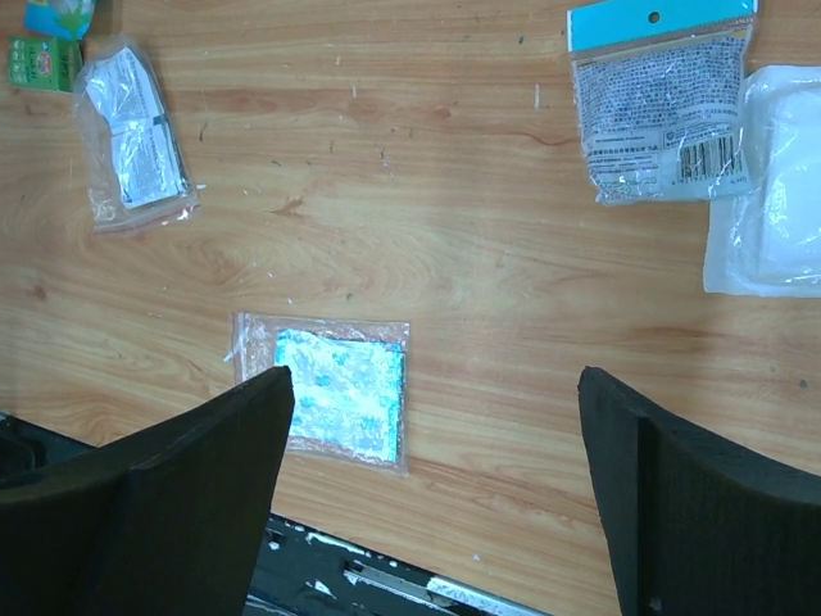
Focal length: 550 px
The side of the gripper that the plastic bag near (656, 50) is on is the right.
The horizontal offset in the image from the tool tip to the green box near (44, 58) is 27.9cm left.
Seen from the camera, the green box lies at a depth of 37.5cm.
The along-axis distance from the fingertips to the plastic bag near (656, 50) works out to 15.6cm.
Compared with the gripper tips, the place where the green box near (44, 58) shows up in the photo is higher.
